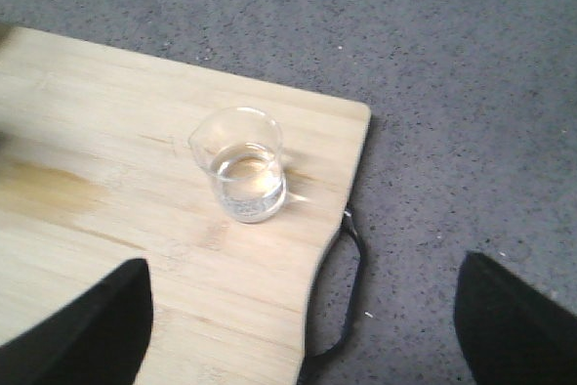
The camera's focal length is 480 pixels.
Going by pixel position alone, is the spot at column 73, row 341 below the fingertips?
yes
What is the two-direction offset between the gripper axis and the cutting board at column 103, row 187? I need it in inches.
left 5.2 inches / down 2.2 inches
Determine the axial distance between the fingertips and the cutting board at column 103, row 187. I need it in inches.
approximately 7.5 inches
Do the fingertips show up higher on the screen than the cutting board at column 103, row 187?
no
